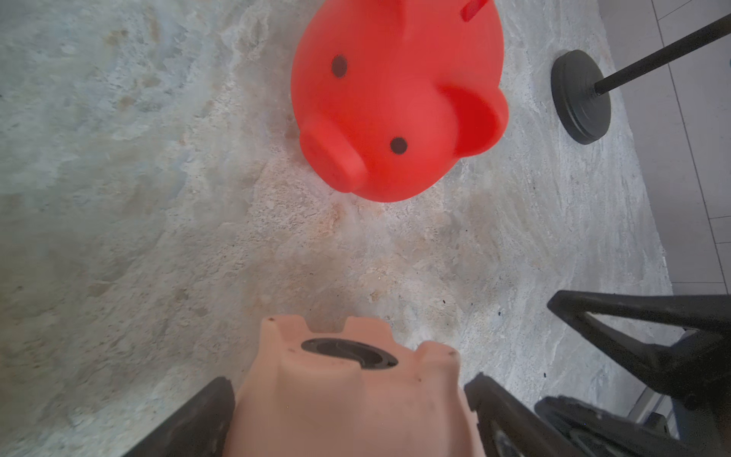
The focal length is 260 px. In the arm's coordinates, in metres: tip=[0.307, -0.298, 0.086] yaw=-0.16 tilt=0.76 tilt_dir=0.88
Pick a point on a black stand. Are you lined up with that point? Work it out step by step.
Black stand: at (580, 89)
Going straight down, the gripper lands at: (304, 345)
Error right in the picture ≈ 0.346 m
Error up in the picture ≈ 0.268 m
Picture right, in the arm's axes = (cos(yaw), sin(yaw)) = (cos(-0.16), sin(-0.16)) = (0.987, -0.159)
Picture up, in the arm's axes = (-sin(yaw), cos(yaw)) = (0.159, 0.987)
Move = error right * picture right + error up * picture up = 0.346 * (0.987, -0.159) + 0.268 * (0.159, 0.987) = (0.384, 0.210) m
Goal = tip + move = (0.307, -0.298) + (0.384, 0.210) = (0.691, -0.088) m
Distance to move = sqrt(0.384^2 + 0.210^2) = 0.438 m
Lined up (within 0.02 m)? 0.438 >= 0.02, so no
